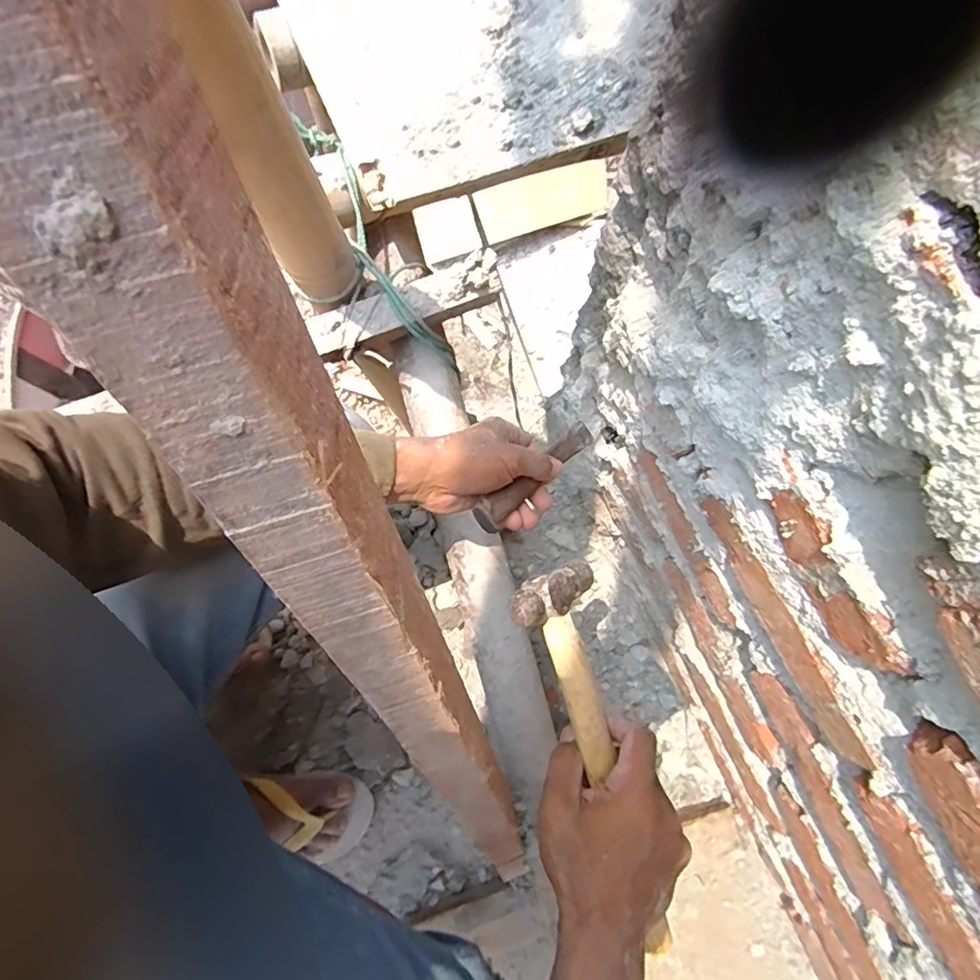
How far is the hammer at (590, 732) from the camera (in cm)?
37.2
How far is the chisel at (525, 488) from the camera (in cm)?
46.6
